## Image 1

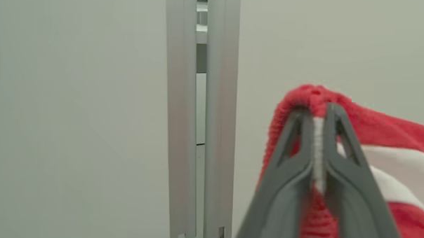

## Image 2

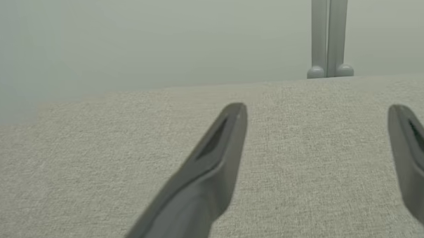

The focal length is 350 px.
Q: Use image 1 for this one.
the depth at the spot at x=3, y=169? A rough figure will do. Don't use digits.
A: forty centimetres
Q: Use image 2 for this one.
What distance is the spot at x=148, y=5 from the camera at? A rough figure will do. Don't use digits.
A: sixty-nine centimetres
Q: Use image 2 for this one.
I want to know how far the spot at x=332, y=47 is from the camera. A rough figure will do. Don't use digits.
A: sixty-nine centimetres
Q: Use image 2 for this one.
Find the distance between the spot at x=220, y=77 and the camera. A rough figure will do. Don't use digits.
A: seventy-six centimetres
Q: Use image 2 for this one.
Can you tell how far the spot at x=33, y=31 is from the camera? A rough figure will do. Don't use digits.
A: seventy-three centimetres
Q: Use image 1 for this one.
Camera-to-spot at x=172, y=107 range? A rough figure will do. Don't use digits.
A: forty-two centimetres
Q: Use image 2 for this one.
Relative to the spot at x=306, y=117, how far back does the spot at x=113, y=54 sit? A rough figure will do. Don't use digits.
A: forty-two centimetres
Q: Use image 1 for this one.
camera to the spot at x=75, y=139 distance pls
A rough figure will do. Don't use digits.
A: forty-one centimetres
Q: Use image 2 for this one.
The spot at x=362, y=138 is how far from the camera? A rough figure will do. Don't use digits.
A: twenty-nine centimetres
